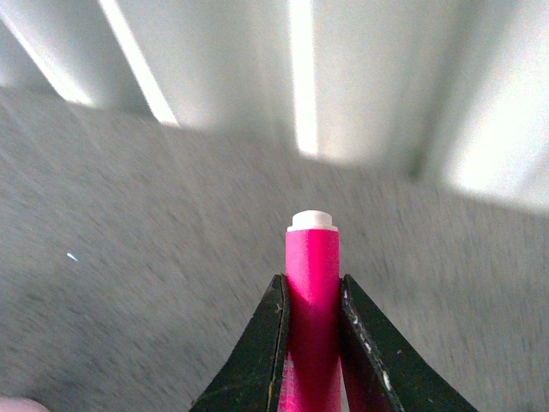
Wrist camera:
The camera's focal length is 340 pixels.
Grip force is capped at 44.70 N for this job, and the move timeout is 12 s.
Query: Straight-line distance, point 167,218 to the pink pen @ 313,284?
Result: 0.227 metres.
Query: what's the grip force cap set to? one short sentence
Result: The grip force cap is 44.70 N.
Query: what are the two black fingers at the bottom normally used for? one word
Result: Gripping
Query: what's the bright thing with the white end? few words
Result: a pink pen-like stick
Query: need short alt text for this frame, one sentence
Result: A robot gripper holds a pink pen-like stick above a grey surface.
